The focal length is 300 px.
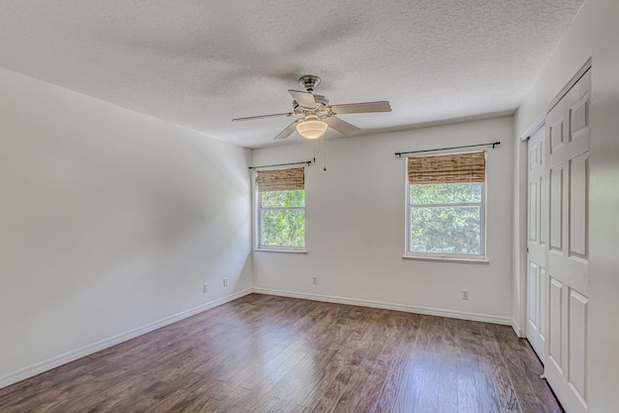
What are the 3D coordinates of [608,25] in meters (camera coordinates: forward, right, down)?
(1.38, 1.36, -0.82)

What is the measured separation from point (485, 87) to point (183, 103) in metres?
2.90

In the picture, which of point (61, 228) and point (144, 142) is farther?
point (144, 142)

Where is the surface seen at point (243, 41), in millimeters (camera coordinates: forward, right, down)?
(1966, -433, -1079)

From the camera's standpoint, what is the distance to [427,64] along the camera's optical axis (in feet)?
7.63

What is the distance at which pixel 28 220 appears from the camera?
2484mm

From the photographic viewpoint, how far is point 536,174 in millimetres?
2777

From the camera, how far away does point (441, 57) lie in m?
2.22

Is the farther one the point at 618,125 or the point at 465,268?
the point at 465,268

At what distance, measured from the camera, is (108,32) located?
1.87m

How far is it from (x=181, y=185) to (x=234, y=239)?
1262mm

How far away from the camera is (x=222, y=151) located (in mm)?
4599

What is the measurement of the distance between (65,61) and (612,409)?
151 inches

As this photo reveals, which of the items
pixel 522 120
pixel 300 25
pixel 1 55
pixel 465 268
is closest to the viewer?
pixel 300 25

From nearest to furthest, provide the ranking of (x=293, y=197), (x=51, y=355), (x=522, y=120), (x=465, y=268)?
(x=51, y=355), (x=522, y=120), (x=465, y=268), (x=293, y=197)

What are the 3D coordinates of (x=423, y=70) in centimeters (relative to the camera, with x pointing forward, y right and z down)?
(242, 91, -109)

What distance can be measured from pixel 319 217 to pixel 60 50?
3.44 m

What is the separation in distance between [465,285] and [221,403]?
121 inches

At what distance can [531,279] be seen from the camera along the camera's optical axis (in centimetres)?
301

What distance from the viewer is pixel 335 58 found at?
2.21m

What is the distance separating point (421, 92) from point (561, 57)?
1058 mm

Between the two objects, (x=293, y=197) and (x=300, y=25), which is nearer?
(x=300, y=25)

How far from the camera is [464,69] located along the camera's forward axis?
241 centimetres
